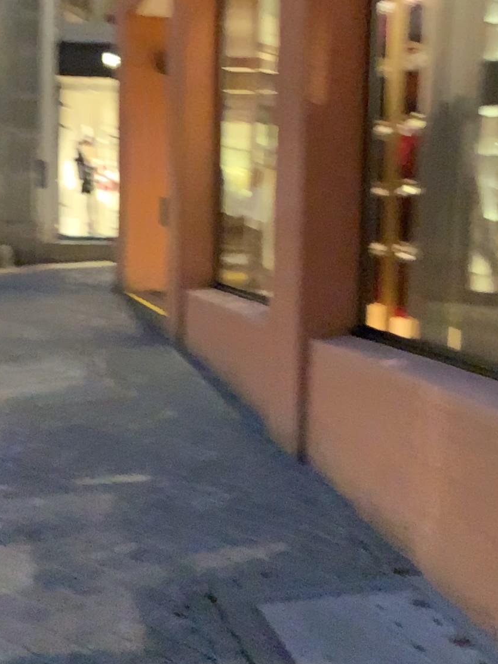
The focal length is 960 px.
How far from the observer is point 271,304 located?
186 inches

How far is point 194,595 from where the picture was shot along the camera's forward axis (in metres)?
3.08

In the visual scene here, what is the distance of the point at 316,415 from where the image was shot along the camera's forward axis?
4.27 meters

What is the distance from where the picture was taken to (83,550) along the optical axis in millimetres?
3444

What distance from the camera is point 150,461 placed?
4453mm

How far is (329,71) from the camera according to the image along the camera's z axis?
4335 mm

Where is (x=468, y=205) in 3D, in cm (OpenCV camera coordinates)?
(87, -50, 381)

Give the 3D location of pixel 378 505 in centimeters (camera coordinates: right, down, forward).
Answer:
(49, 65, 367)

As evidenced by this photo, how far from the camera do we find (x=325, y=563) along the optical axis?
333 centimetres

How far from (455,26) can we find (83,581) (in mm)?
2601

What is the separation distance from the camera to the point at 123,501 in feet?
12.9

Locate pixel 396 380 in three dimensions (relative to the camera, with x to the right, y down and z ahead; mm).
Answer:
(532, 173, 3489)

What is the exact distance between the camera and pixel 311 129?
438cm
